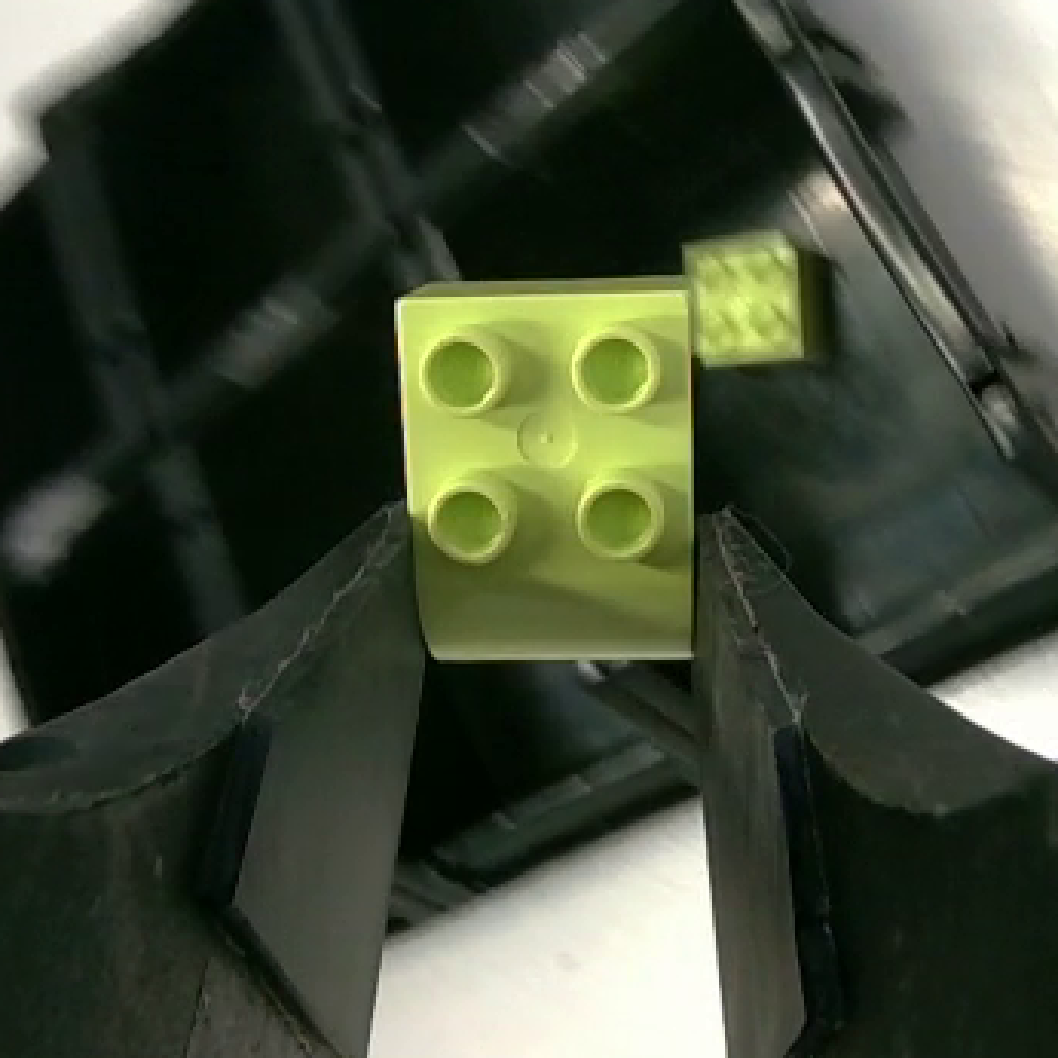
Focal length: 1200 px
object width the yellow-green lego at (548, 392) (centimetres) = 3
